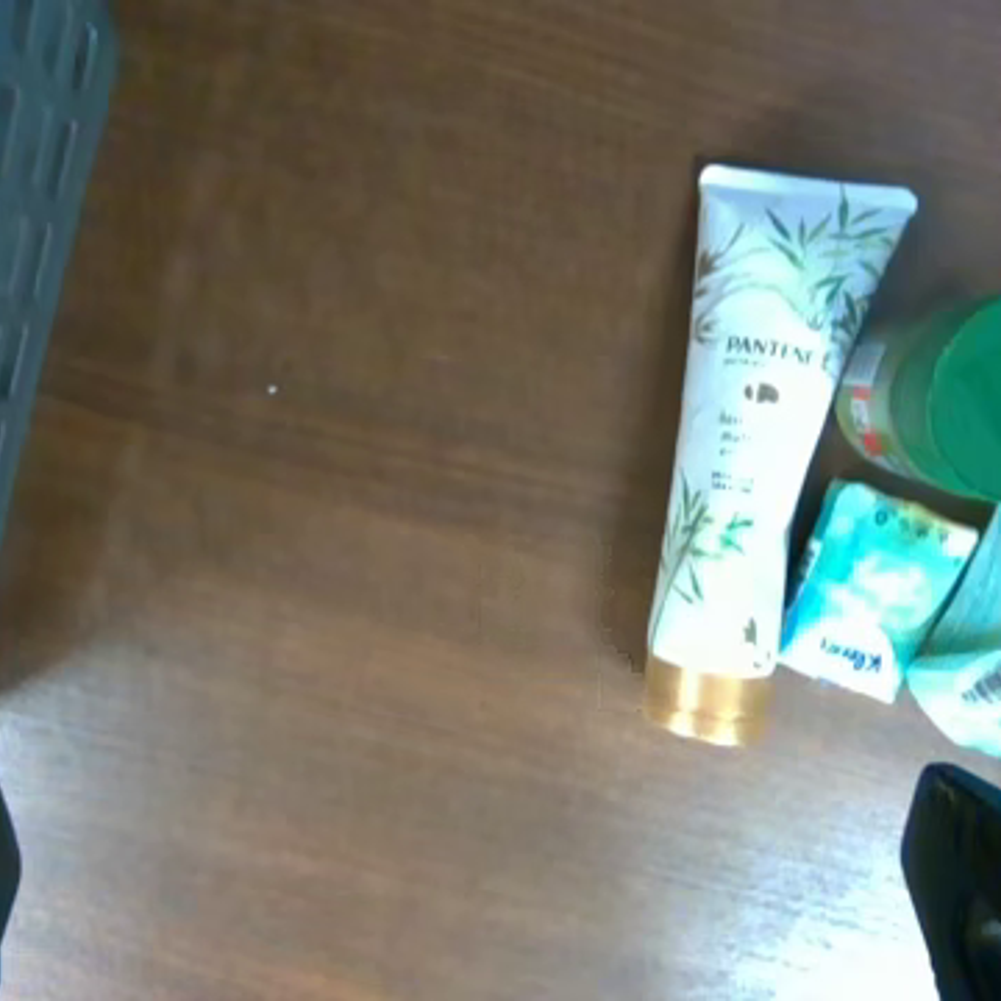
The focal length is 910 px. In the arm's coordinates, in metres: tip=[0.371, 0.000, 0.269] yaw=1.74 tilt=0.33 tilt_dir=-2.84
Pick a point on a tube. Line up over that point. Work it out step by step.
Tube: at (802, 234)
Going straight down, the gripper lands at: (496, 495)
Error right in the image ~ 0.110 m
Error up in the image ~ 0.100 m
Image right, in the arm's axes = (cos(yaw), sin(yaw)) = (cos(1.74), sin(1.74)) = (-0.168, 0.986)
Image up, in the arm's axes = (-sin(yaw), cos(yaw)) = (-0.986, -0.168)
Move = error right * image right + error up * image up = 0.110 * (-0.168, 0.986) + 0.100 * (-0.986, -0.168) = (-0.117, 0.092) m
Goal = tip + move = (0.371, 0.000) + (-0.117, 0.092) = (0.254, 0.092) m
Length of the move = sqrt((-0.117)**2 + 0.092**2) = 0.149 m
Lined up before moving (within 0.02 m)? 0.149 >= 0.02, so no
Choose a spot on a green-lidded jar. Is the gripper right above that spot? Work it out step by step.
Green-lidded jar: at (994, 390)
Going straight down, the gripper lands at: (496, 495)
Error right in the image ~ 0.153 m
Error up in the image ~ 0.045 m
Image right, in the arm's axes = (cos(yaw), sin(yaw)) = (cos(1.74), sin(1.74)) = (-0.168, 0.986)
Image up, in the arm's axes = (-sin(yaw), cos(yaw)) = (-0.986, -0.168)
Move = error right * image right + error up * image up = 0.153 * (-0.168, 0.986) + 0.045 * (-0.986, -0.168) = (-0.070, 0.143) m
Goal = tip + move = (0.371, 0.000) + (-0.070, 0.143) = (0.301, 0.143) m
Length of the move = sqrt((-0.070)**2 + 0.143**2) = 0.159 m
Lined up (within 0.02 m)? 0.159 >= 0.02, so no
